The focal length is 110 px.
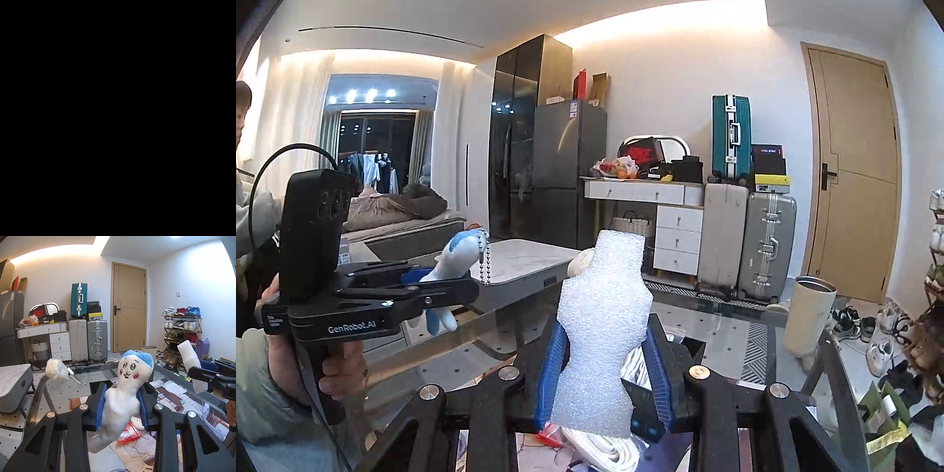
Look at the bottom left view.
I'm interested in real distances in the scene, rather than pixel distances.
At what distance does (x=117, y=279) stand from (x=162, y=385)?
2.463 meters

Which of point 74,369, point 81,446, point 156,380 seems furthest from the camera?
point 74,369

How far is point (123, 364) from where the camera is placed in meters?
0.111

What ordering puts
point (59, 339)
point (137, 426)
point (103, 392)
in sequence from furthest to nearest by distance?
point (59, 339) > point (137, 426) > point (103, 392)

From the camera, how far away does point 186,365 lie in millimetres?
149

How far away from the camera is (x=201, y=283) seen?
3.666ft

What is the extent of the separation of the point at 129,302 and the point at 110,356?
1307 mm

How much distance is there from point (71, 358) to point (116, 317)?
1.294 m

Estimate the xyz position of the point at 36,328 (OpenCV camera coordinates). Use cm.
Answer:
(-130.4, -42.0, 140.7)

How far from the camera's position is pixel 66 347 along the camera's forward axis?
1.699 metres

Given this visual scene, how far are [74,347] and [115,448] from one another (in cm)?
174.7

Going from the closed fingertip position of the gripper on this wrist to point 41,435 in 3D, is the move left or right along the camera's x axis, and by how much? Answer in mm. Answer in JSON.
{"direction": "left", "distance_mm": 55}

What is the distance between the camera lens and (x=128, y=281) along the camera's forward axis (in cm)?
219.4

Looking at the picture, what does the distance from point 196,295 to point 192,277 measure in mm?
348

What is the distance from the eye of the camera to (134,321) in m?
2.533

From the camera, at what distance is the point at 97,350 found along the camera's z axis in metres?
1.870

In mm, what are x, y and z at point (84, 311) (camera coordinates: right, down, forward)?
(-555, -700, 1703)

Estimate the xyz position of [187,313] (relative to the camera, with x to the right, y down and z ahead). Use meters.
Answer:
(0.980, -0.583, 1.299)

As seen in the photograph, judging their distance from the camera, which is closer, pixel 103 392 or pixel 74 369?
pixel 103 392

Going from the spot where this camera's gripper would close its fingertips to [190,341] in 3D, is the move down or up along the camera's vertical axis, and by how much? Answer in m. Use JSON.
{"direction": "up", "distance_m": 0.219}

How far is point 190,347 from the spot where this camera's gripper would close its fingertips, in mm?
127

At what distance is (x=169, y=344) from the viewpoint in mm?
1967

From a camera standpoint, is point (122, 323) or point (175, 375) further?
point (122, 323)

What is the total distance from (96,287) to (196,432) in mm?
2483

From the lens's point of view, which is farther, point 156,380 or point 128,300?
point 128,300

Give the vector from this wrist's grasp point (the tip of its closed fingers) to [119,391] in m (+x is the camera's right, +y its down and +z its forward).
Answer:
(-0.003, -0.005, -0.033)

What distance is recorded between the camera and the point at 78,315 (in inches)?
65.55
